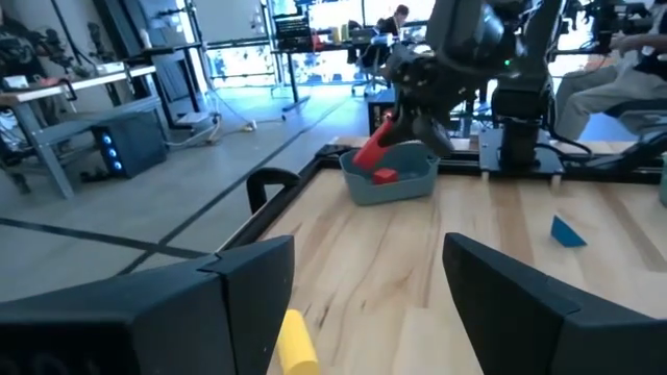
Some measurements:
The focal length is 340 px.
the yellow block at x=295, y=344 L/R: left
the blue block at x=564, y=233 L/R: right
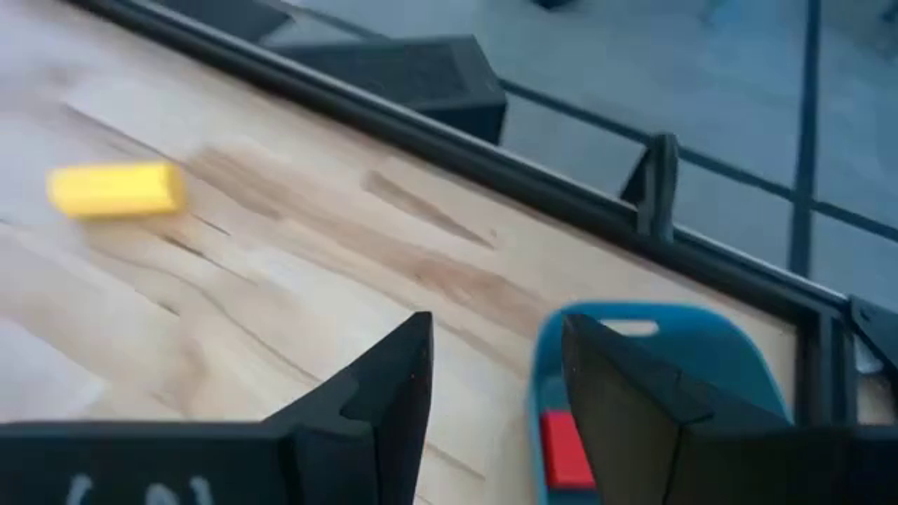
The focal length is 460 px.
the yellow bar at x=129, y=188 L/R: left
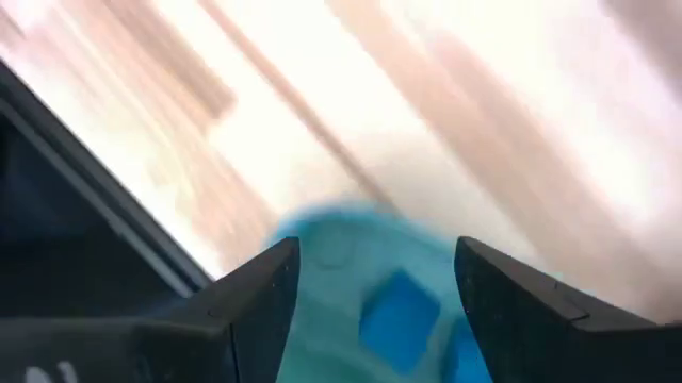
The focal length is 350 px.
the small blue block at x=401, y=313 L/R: right
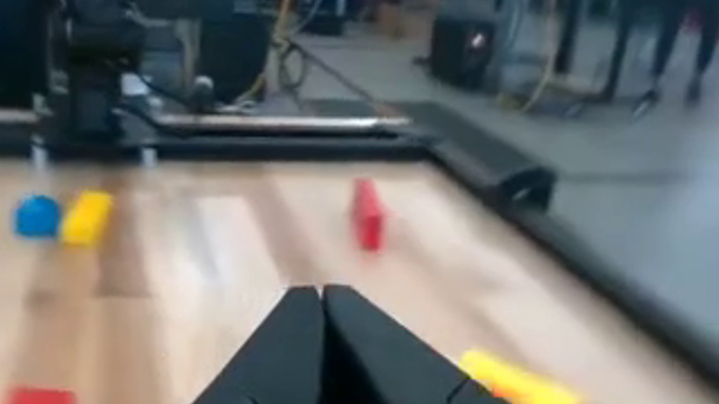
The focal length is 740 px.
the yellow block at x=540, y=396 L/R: right
